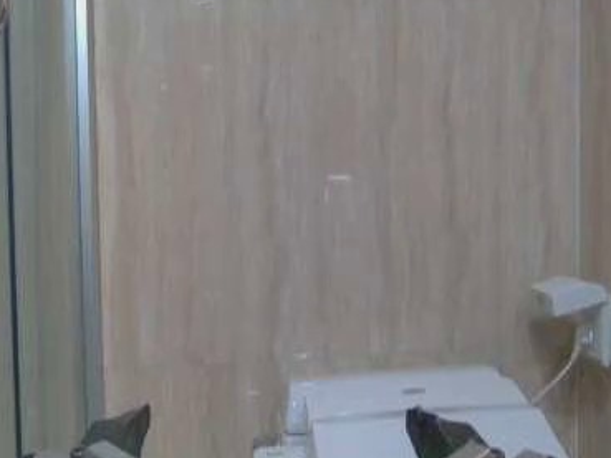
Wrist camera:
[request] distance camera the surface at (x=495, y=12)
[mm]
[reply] 1229
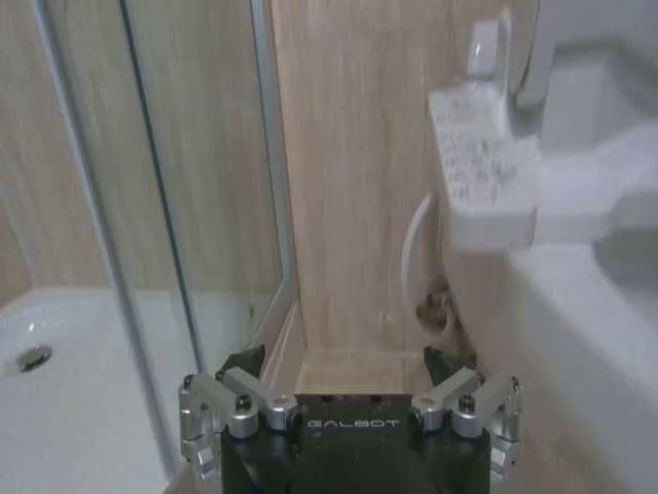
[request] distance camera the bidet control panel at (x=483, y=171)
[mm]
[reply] 299
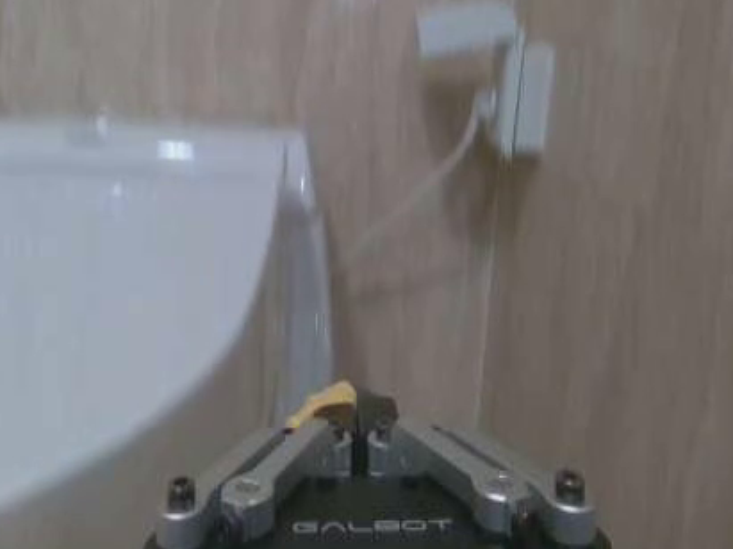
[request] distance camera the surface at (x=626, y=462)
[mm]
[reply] 492
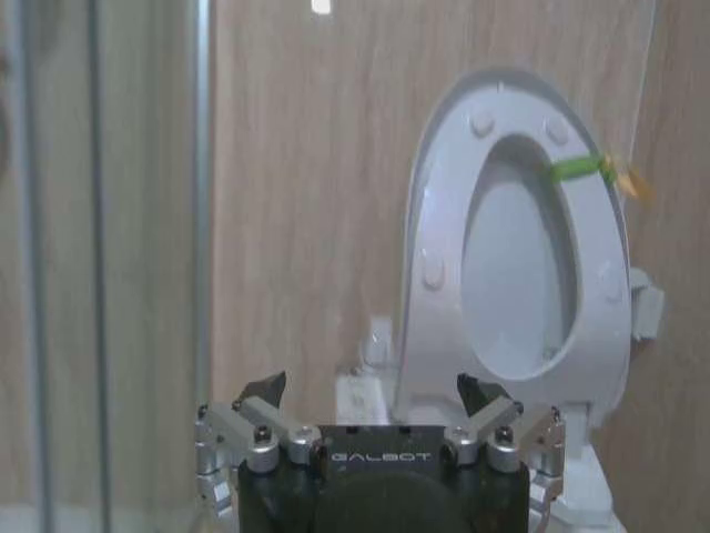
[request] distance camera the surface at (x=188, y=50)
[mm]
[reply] 782
